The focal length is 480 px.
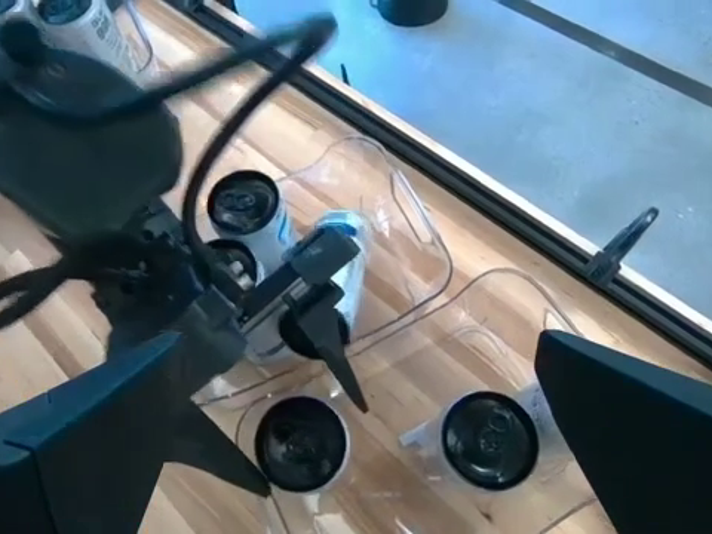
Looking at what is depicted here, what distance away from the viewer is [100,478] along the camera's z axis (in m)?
0.07

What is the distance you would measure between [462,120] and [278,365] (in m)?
1.35

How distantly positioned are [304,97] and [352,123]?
0.07 m

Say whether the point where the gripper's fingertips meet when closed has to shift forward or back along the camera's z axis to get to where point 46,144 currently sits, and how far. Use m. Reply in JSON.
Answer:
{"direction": "forward", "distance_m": 0.046}

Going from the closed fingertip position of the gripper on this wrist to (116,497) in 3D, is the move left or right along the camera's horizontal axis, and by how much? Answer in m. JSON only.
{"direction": "left", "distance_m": 0.041}

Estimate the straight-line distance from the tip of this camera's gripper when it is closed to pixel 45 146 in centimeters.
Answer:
13.2

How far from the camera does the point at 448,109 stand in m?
1.63

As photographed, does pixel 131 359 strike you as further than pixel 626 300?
No

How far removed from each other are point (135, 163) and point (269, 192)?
7.12 inches

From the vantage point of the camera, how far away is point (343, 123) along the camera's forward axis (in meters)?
0.56

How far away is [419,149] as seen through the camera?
537mm

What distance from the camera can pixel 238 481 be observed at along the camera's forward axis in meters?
0.26

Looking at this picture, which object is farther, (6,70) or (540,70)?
(540,70)

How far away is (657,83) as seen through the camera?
1650 millimetres

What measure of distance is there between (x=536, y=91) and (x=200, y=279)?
5.523ft

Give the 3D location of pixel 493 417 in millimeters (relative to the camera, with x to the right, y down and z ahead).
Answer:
(79, 87, 284)

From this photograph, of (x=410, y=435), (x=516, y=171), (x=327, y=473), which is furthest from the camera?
(x=516, y=171)

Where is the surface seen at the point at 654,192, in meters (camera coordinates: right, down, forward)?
(0.886, -0.224, 1.484)

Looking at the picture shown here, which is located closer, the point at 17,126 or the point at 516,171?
the point at 17,126

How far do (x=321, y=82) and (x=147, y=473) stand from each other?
55.8 centimetres

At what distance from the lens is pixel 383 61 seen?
171.8 centimetres

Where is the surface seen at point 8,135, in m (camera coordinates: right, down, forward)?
(-0.116, -0.044, 0.151)

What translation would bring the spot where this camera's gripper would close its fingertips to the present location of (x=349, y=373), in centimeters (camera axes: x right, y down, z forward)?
(-0.7, 4.1, 16.2)

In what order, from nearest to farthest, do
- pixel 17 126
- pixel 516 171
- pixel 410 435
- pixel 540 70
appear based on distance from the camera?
pixel 17 126
pixel 410 435
pixel 516 171
pixel 540 70

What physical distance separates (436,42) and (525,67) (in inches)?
12.72

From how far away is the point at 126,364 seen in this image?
0.272 feet

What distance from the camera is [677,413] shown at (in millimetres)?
72
